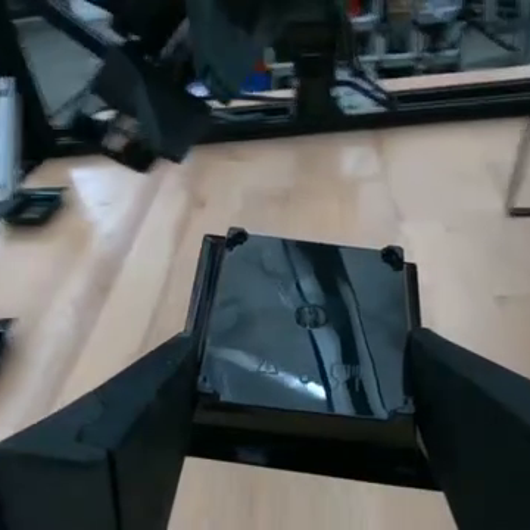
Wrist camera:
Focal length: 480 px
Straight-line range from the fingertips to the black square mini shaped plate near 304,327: 0.5 centimetres.
